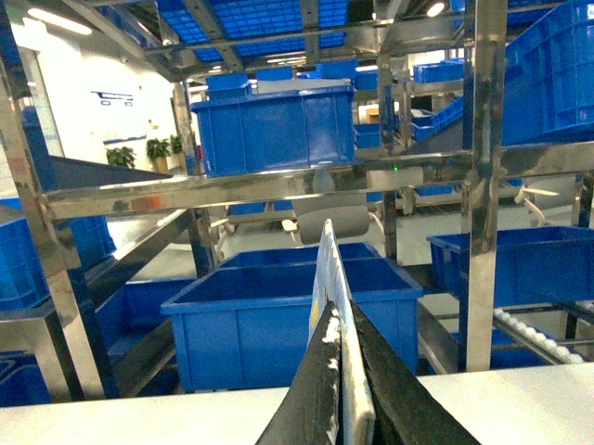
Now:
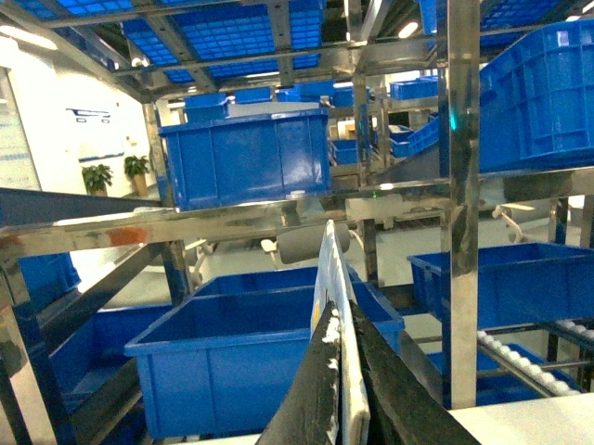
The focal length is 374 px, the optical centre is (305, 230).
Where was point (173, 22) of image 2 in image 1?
[206, 1]
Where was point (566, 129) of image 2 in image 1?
[591, 101]
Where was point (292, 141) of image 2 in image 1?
[319, 117]
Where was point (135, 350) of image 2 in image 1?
[171, 309]
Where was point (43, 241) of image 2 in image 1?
[88, 203]
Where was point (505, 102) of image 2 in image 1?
[530, 77]
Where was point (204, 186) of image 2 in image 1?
[234, 160]
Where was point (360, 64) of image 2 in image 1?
[385, 43]
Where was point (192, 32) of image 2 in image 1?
[223, 11]
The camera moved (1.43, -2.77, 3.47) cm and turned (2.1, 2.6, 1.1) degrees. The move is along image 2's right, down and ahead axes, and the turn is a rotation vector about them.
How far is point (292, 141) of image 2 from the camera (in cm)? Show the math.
In image 1: (319, 117)
Lens distortion: small
Without the rotation = (319, 117) rotated by (-2.1, -2.6, -1.1) degrees = (300, 132)
Shift in y = 132 - 141 = -9 px, too small to triangulate
Depth by eye ≈ 76.6 cm
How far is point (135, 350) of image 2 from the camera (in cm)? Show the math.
In image 1: (171, 309)
Lens distortion: small
Without the rotation = (171, 309) rotated by (-2.1, -2.6, -1.1) degrees = (152, 328)
Shift in y = 328 - 350 = -22 px
Pixels from centre = 328 - 230 = 98 px
Depth = (focal length * move down - pixels from centre * move ahead) / shift = (374 * (-2.77) - 98 * 3.47) / (-22) = (-1035.98 - 340.06) / (-22) = -1376.04 / (-22) = 62.5 cm
